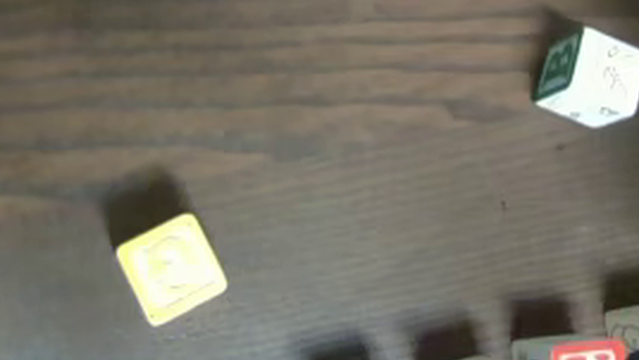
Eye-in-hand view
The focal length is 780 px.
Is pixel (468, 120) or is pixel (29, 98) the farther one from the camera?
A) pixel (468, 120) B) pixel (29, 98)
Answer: A) pixel (468, 120)
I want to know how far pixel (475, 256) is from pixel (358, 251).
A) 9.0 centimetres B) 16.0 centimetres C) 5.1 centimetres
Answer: C) 5.1 centimetres
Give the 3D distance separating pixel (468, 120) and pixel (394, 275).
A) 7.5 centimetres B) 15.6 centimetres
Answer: A) 7.5 centimetres
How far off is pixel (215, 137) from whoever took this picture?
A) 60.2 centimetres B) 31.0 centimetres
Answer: B) 31.0 centimetres
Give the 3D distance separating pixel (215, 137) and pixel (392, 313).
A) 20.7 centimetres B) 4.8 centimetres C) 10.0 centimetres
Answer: C) 10.0 centimetres
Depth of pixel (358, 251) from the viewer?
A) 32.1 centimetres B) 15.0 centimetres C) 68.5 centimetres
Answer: A) 32.1 centimetres
